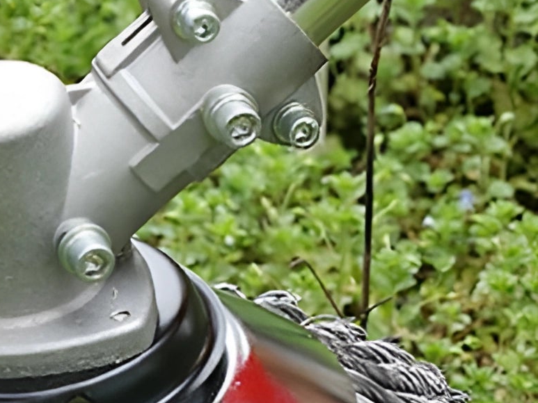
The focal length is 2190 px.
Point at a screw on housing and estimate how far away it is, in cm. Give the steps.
Location: (86, 251)
Edge pixels: (70, 228), (104, 280)
Apparent span = √((104 − 70)² + (280 − 228)²) = 62 px
Actual span ≈ 1.4 cm
Distance from the camera = focal length × actual span ÷ apparent span = 2190 × 1.4 ÷ 62 = 49.5 cm
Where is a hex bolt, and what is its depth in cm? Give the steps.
Location: (230, 116)
Edge pixels: (212, 89), (248, 144)
Apparent span = √((248 − 212)² + (144 − 89)²) = 66 px
Actual span ≈ 1.5 cm
Distance from the camera = focal length × actual span ÷ apparent span = 2190 × 1.5 ÷ 66 = 49.8 cm
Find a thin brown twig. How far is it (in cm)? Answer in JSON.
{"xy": [369, 157], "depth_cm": 67.3}
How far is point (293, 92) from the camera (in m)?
0.51
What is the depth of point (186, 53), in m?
0.50
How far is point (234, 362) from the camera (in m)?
0.53
